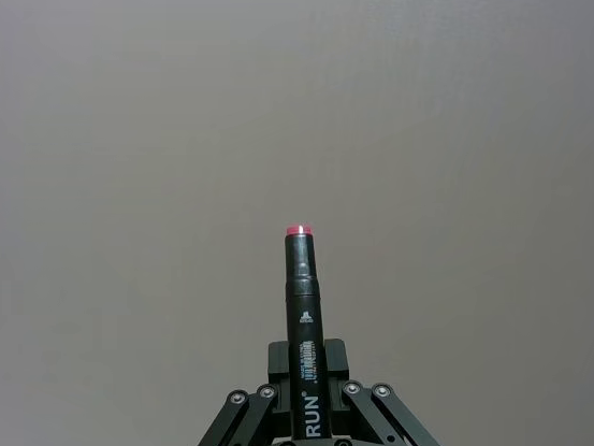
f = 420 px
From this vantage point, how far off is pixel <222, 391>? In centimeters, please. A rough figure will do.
Roughly 32 cm from the viewpoint.

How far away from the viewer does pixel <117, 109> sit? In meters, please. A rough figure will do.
0.32 m.

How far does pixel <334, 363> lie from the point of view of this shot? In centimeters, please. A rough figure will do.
Estimated at 14 cm.

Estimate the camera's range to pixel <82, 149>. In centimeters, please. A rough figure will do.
I'd say 33 cm.

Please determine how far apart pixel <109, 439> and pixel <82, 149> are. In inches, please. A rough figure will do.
My estimate is 9 in.

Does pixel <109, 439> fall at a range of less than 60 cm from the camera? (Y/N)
Y

